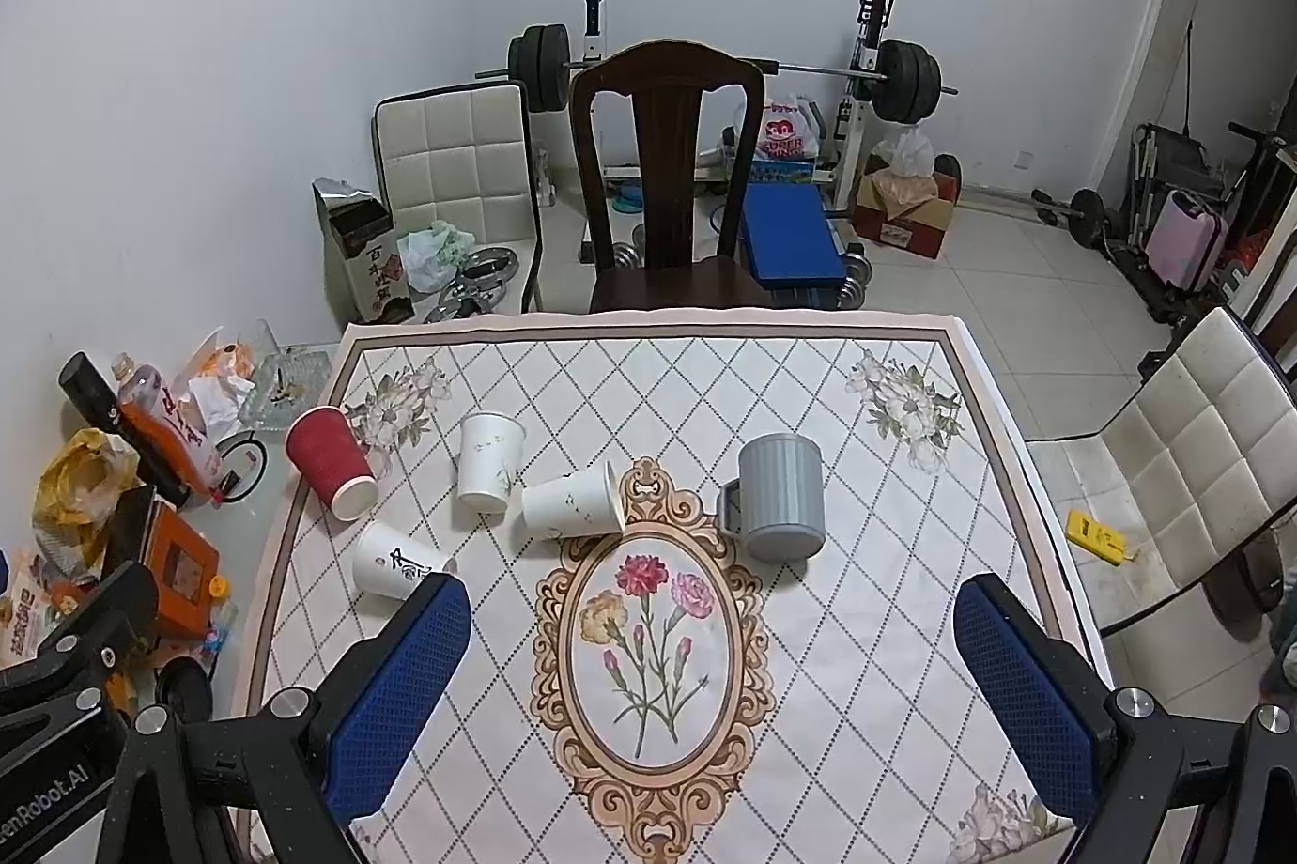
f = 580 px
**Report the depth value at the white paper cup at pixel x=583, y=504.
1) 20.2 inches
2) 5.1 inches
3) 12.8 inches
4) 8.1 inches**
1

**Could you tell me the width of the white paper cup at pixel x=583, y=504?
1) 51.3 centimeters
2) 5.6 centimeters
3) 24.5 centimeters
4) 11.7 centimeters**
2

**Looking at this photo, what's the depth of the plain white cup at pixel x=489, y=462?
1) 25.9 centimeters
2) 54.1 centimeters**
2

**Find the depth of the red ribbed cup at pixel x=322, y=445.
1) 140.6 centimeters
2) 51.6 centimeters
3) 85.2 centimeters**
2

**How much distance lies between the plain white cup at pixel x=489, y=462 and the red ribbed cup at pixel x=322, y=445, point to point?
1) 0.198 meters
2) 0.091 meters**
1

